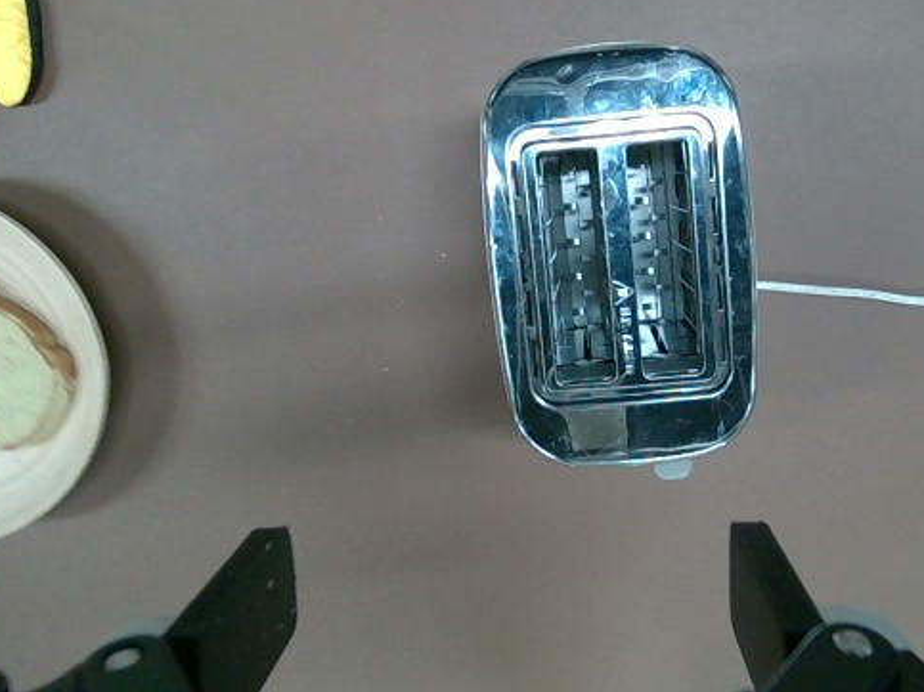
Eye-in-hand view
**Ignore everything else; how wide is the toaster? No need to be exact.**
Something like 16 cm.

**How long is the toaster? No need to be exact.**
It's 25 cm long.

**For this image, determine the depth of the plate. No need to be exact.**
Looks like 63 cm.

